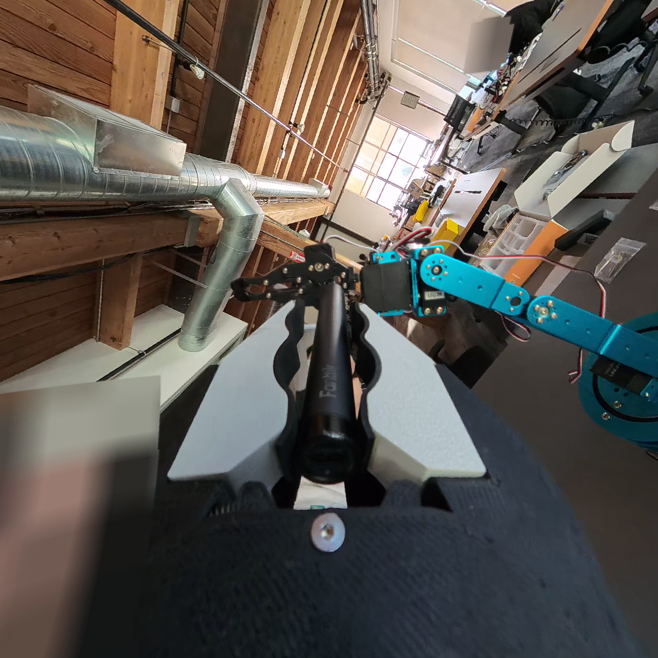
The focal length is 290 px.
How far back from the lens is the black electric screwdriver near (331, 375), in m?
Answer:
Close to 0.105 m.
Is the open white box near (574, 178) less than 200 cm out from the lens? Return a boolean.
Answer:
true
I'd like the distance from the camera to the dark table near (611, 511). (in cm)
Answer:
Roughly 29.5 cm from the viewpoint.
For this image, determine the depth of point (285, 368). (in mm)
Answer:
It's 99 mm away.
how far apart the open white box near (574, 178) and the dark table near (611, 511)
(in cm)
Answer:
I get 119.1 cm.
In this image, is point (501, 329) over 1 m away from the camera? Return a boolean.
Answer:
true
